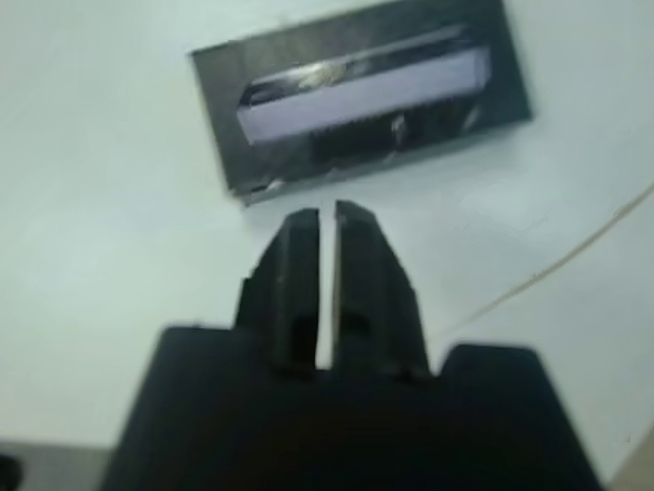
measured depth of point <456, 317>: 17.7 cm
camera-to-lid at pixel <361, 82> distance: 15.6 cm
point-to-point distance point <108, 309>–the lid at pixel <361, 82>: 13.9 cm
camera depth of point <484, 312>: 17.7 cm
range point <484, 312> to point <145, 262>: 14.2 cm
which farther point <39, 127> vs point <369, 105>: point <39, 127>
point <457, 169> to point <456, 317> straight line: 6.0 cm
